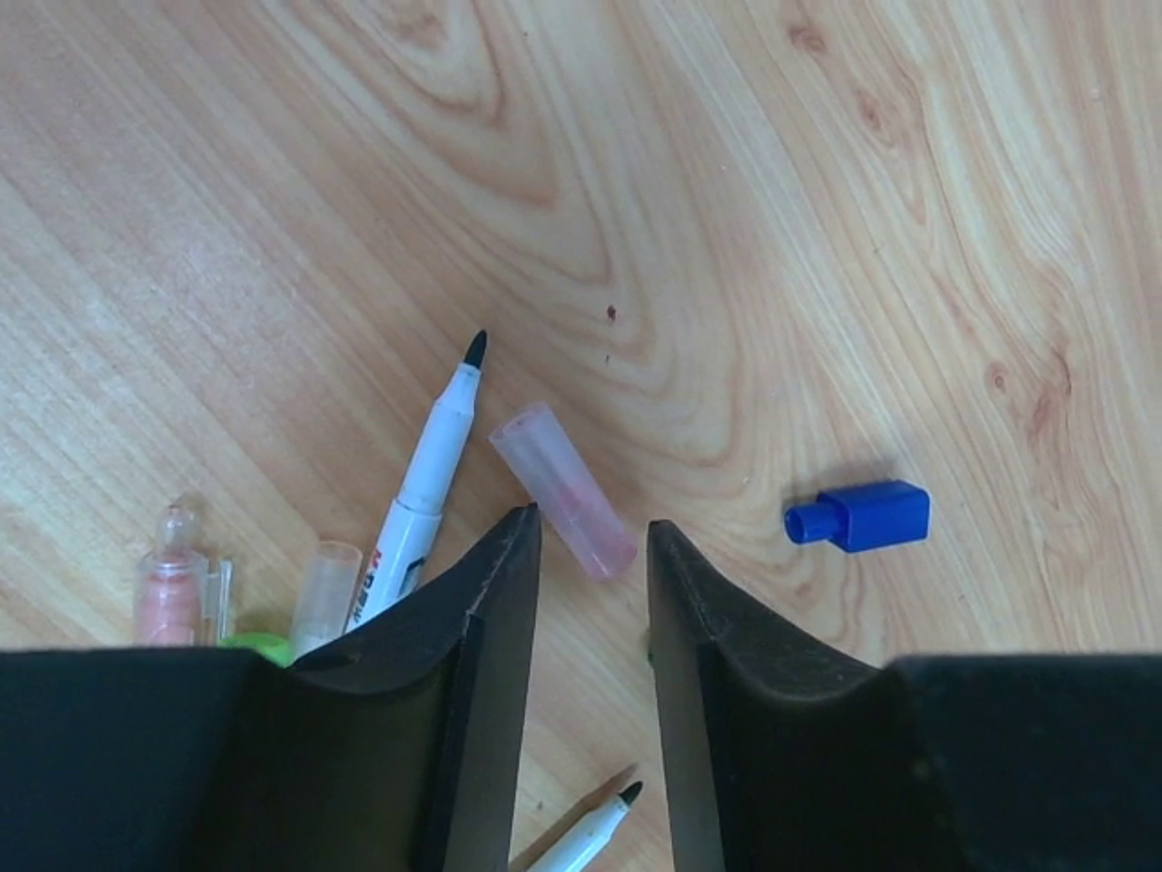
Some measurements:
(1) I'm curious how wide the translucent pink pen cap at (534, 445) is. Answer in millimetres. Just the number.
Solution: 13
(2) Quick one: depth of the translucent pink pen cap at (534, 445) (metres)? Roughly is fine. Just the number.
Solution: 0.15
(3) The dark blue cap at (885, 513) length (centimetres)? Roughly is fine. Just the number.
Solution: 3
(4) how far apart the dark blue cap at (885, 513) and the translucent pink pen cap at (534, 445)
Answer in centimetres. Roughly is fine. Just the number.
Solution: 8
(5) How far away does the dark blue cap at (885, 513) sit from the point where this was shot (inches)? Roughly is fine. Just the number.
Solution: 6
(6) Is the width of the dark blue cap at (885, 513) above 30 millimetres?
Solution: No
